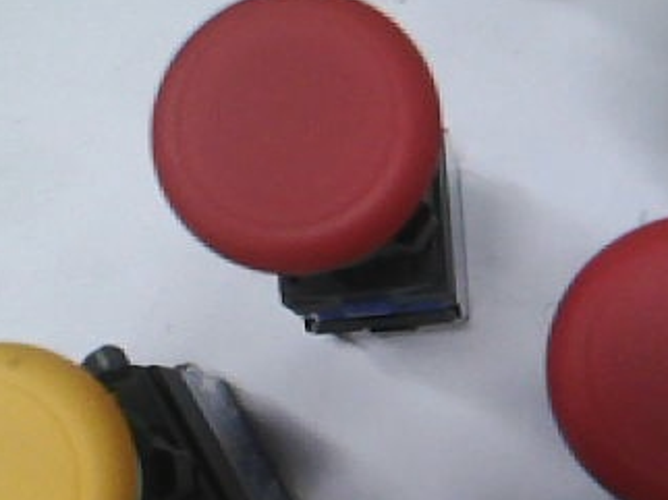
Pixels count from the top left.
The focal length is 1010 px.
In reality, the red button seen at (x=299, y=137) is 1.5in wide.
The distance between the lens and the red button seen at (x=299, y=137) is 5.1in.
